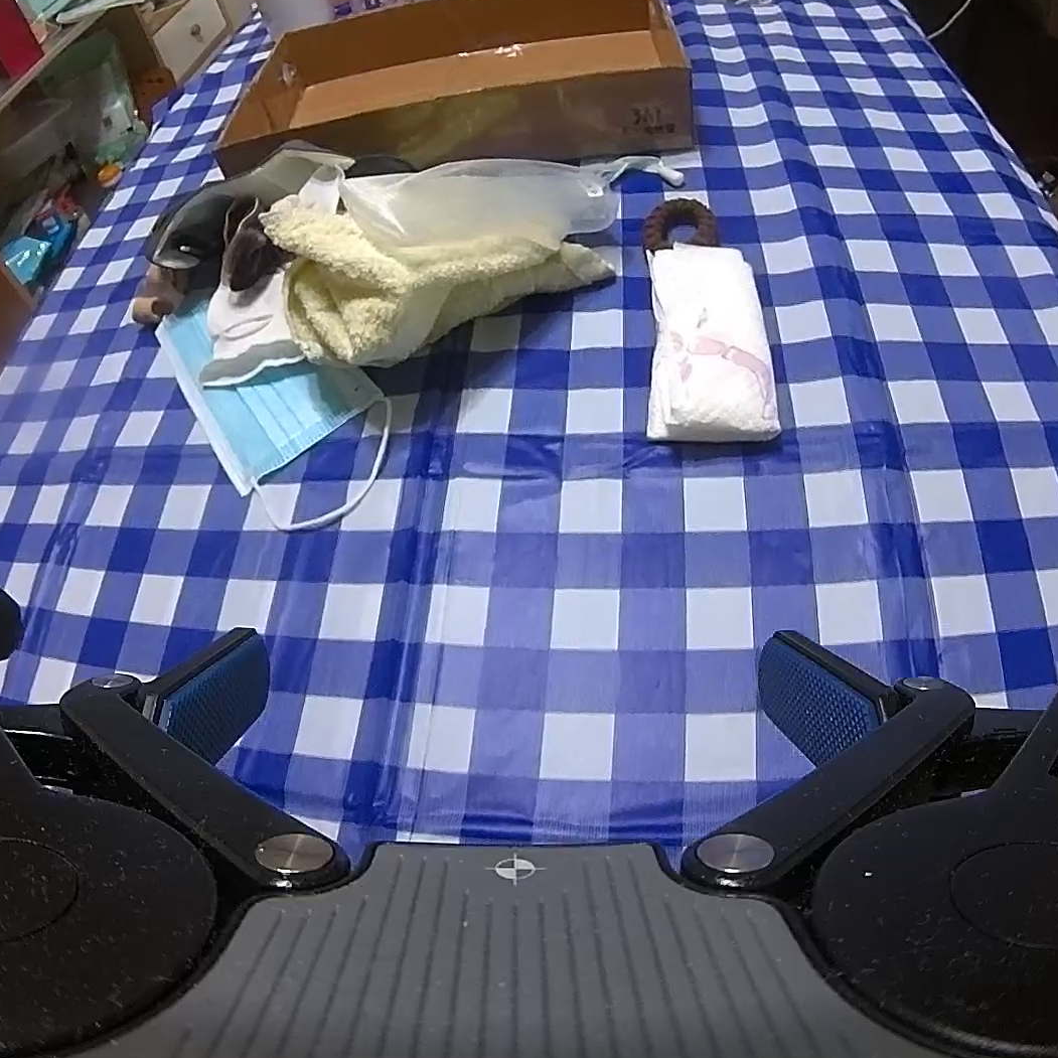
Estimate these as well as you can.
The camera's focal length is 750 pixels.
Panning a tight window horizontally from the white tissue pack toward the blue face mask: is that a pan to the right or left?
Left.
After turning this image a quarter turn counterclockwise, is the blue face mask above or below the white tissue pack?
Below.
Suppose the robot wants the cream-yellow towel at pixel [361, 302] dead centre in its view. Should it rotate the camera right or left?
Left.
